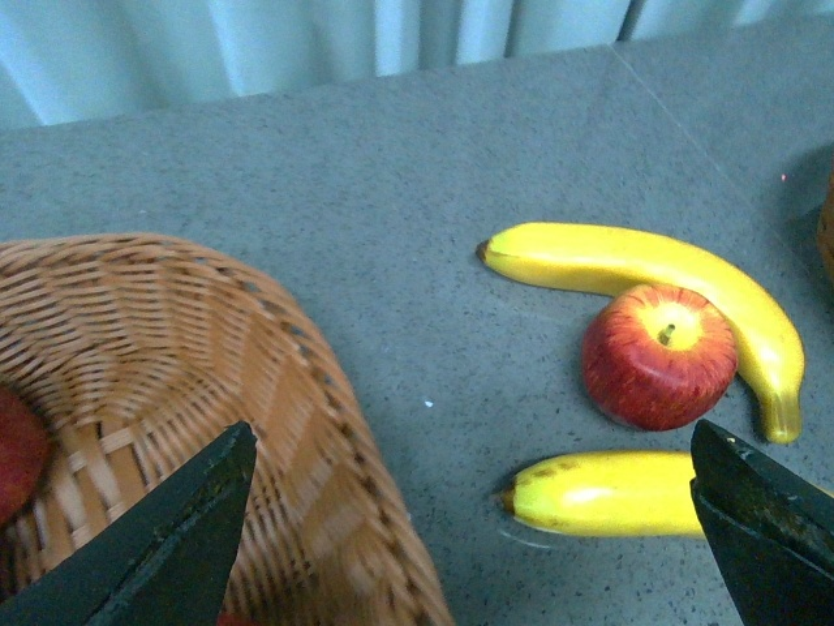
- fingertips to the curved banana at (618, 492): 15.1cm
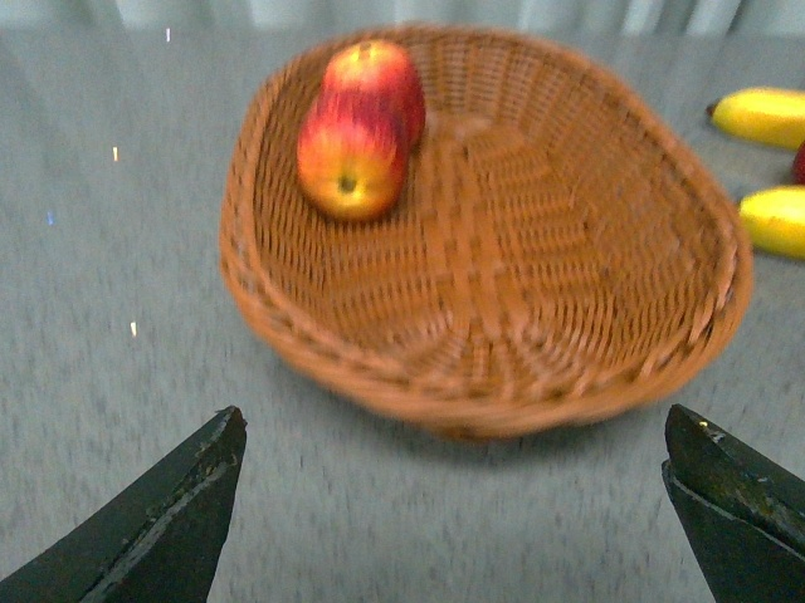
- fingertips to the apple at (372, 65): 27.3cm
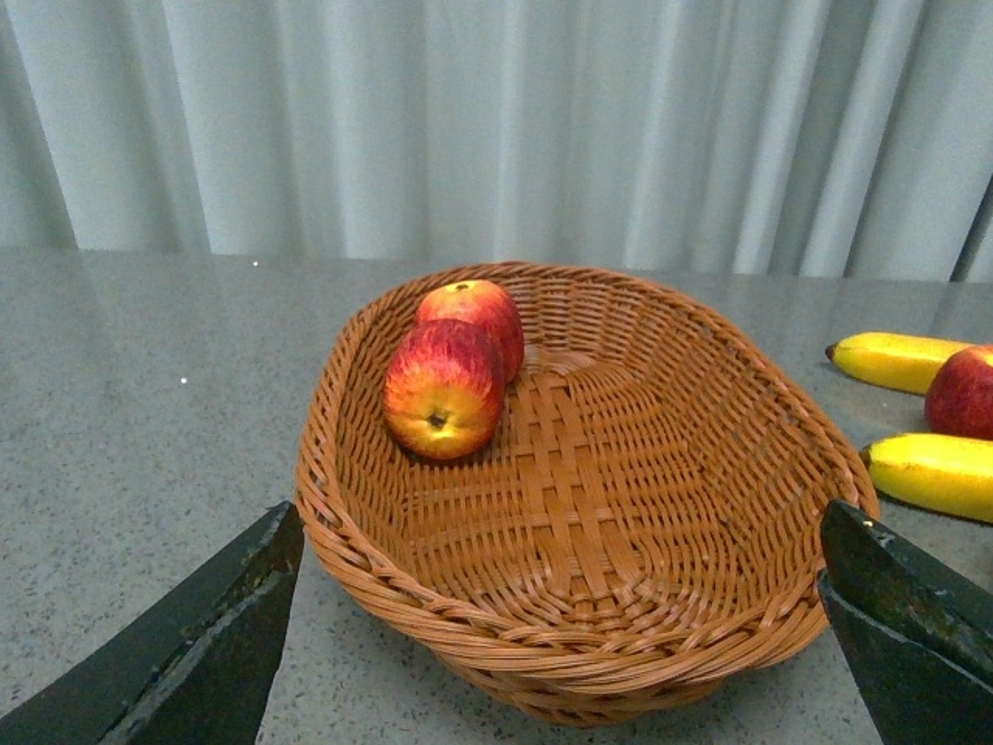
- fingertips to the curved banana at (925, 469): 31.4cm
